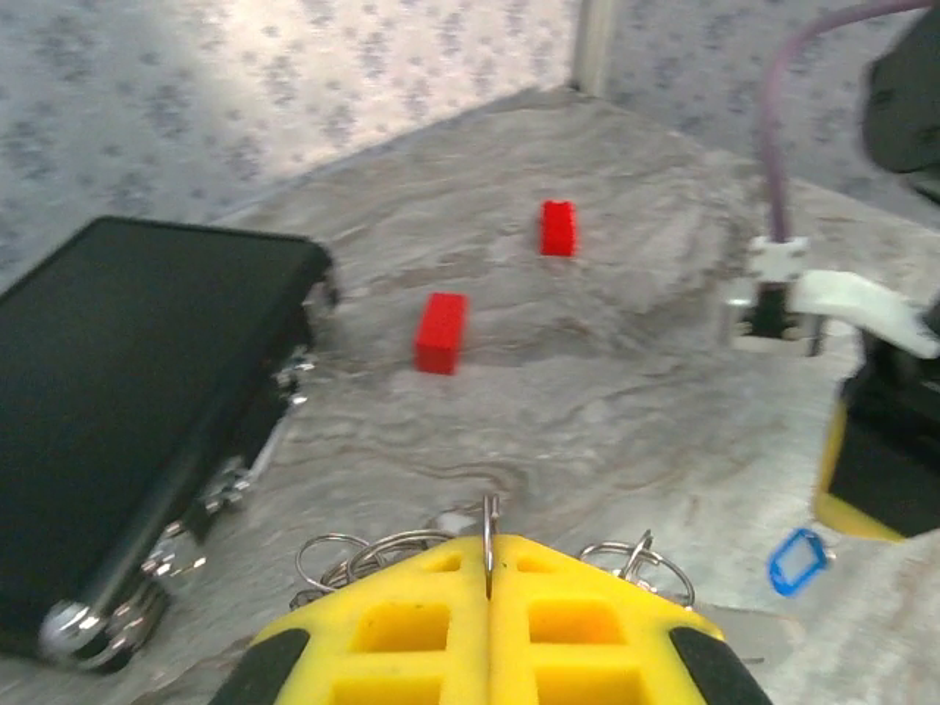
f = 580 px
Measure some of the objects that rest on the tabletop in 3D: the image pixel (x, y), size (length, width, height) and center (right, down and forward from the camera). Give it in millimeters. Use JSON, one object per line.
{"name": "red block", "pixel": [441, 328], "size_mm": [57, 32, 31], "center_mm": [-21, -13, 441]}

